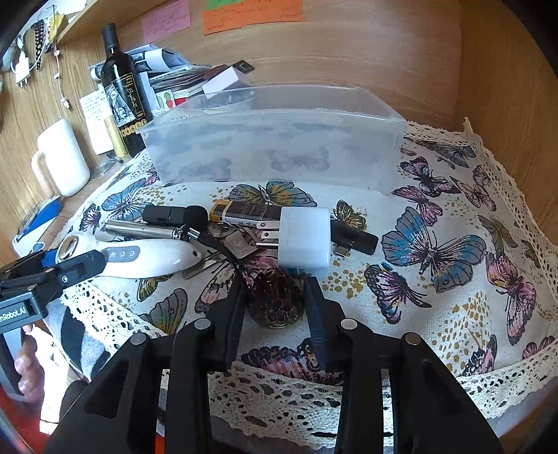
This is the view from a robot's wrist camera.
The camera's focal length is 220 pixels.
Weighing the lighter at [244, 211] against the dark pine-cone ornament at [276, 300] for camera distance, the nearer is the dark pine-cone ornament.
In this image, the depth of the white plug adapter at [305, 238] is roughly 0.113 meters.
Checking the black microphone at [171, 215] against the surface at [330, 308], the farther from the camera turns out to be the black microphone at [171, 215].
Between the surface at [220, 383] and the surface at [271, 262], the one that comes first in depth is the surface at [220, 383].
